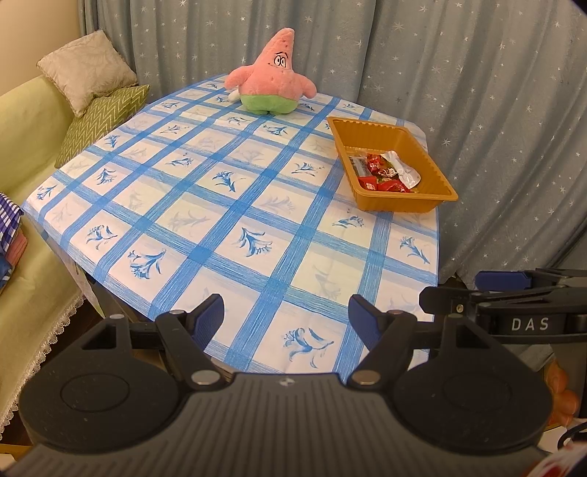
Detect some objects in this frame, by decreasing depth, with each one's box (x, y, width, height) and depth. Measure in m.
- green patterned pillow: [54, 85, 95, 83]; 0.905 m
- pink starfish plush toy: [225, 28, 92, 86]; 0.615 m
- orange plastic basket: [328, 117, 130, 96]; 0.609 m
- red snack packet: [367, 158, 15, 17]; 0.549 m
- white plastic packet: [382, 150, 39, 39]; 0.536 m
- red snack packet: [358, 176, 20, 14]; 0.496 m
- red snack packet: [377, 179, 35, 14]; 0.487 m
- blue checkered cloth: [23, 77, 415, 302]; 0.463 m

